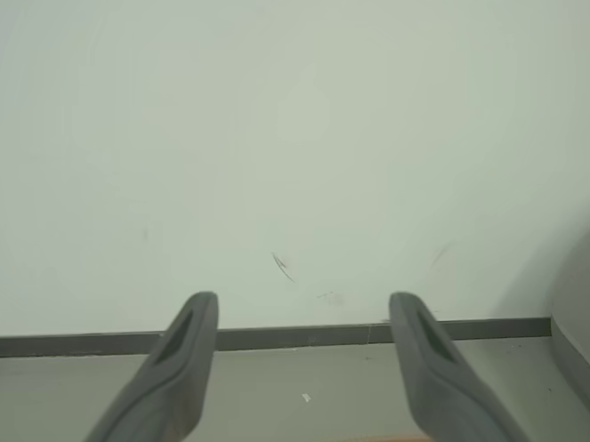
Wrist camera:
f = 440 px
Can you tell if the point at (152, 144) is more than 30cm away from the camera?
Yep.
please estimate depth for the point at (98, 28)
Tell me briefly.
The point at (98, 28) is at a depth of 51.8cm.
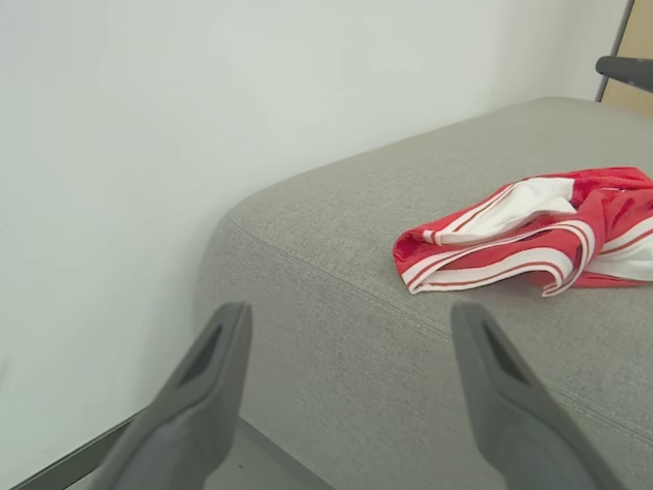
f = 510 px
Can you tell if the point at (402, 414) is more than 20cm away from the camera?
Yep.
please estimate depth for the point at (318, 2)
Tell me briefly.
The point at (318, 2) is at a depth of 59.7cm.
